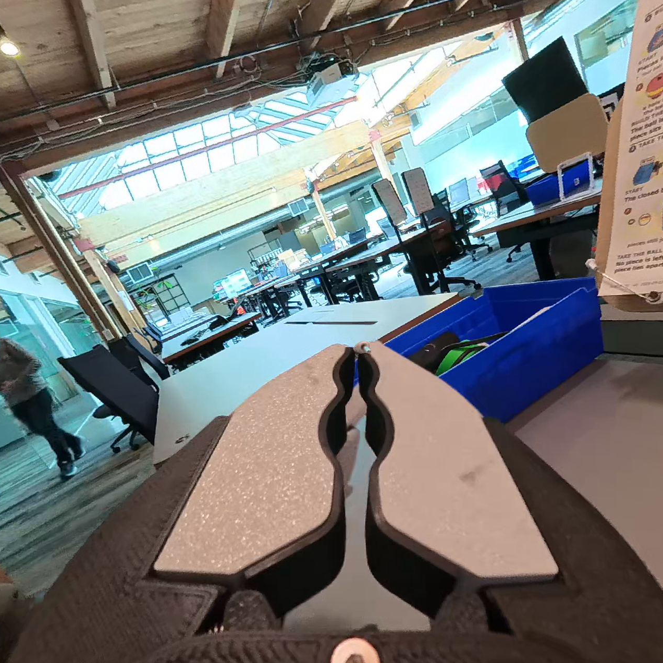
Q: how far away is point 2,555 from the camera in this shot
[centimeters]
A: 291.4
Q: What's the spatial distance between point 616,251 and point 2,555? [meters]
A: 3.954
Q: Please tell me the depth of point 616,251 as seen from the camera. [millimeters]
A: 427
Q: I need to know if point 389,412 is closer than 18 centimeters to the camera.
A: Yes
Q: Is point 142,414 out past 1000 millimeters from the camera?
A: Yes
